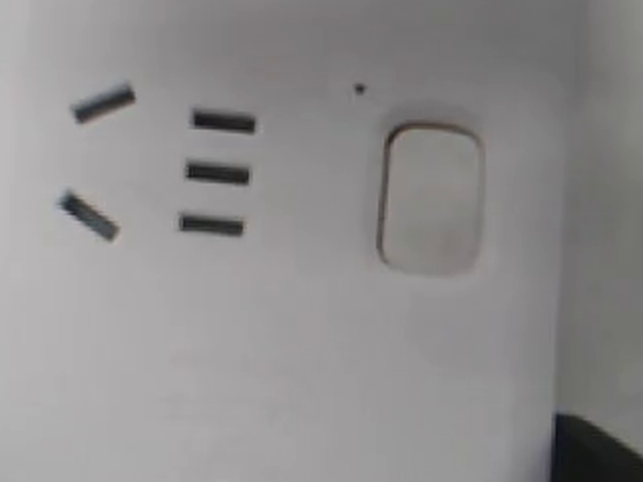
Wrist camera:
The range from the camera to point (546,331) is 11.2 centimeters.
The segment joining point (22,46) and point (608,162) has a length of 8.9 centimeters.
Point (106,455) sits 10.1 centimeters from the camera.
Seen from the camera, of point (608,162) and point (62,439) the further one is point (608,162).
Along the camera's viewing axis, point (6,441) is 10.0 centimeters out.
